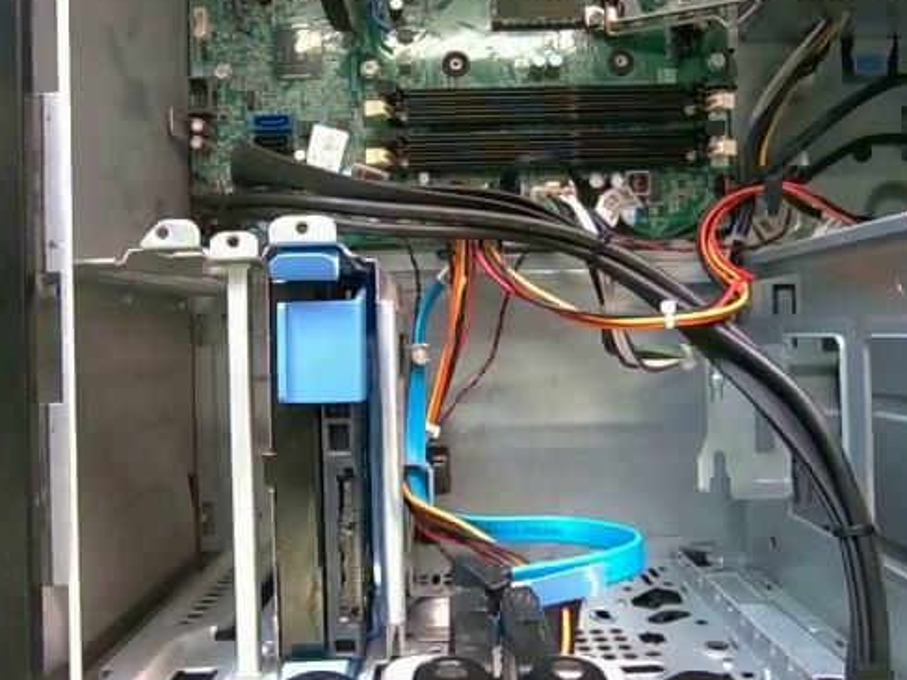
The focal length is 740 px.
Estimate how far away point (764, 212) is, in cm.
33.5
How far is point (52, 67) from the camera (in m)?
0.18
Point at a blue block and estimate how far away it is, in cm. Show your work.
Pixel: (320, 333)
Edge pixels: (321, 301), (323, 401)
Size in pixels = sqrt((323 - 321)^2 + (401 - 301)^2) = 100 px
Actual size: about 2.6 cm
Distance = focal length * actual size / size in pixels = 740 * 2.6 / 100 = 19.2 cm
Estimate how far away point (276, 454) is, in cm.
19.3
